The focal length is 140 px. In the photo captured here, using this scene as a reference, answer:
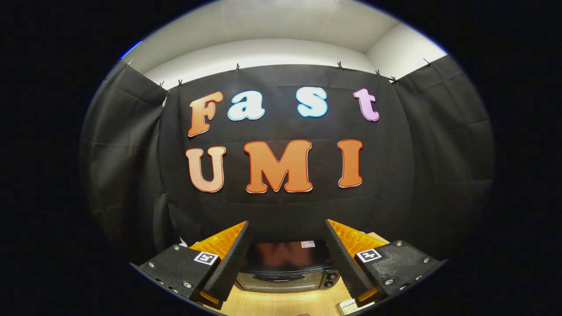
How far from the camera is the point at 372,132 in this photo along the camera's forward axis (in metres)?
0.759

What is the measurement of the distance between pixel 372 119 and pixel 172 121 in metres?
1.335

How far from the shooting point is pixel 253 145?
720 millimetres

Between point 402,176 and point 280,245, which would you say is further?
point 402,176

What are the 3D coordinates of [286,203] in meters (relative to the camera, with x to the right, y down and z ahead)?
(0.008, 0.233, 0.716)

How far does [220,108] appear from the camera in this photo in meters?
0.739

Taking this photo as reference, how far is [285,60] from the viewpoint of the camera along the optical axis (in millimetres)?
809

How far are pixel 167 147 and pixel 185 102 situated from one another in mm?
371

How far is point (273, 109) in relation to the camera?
2.435ft

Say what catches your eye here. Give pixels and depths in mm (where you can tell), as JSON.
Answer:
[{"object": "wooden table", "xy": [286, 302]}, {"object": "toaster oven", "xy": [287, 267], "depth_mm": 311}]

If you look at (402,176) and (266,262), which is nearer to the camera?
(266,262)

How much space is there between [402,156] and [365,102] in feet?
1.631

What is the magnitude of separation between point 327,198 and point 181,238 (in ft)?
3.550

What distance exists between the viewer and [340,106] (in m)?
0.761

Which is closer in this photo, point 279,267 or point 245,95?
point 279,267

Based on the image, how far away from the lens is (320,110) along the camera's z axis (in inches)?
29.58

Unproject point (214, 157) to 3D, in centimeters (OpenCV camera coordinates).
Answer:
(-38.8, -4.2, 72.6)

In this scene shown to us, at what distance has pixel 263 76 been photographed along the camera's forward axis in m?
0.757
